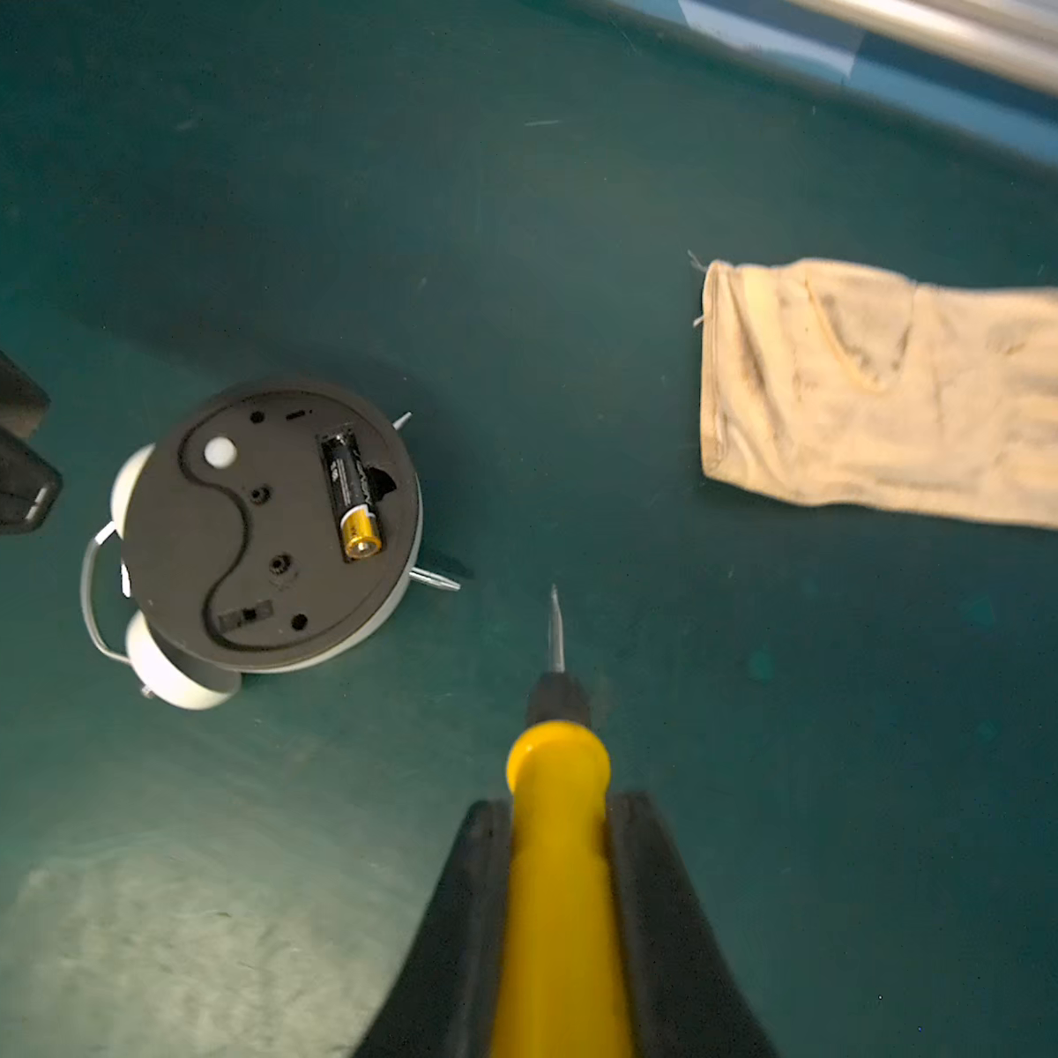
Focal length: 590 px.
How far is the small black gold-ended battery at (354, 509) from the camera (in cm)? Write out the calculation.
Physical span: about 5.7 cm
Endpoints: (336, 431), (365, 557)
Apparent span = sqrt((365 - 336)^2 + (557 - 431)^2) = 129 px
Distance = focal length * physical span / apparent span = 590 * 5.7 / 129 = 26.1 cm
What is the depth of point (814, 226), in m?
0.39
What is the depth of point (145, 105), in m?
0.39
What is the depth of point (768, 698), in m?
0.29
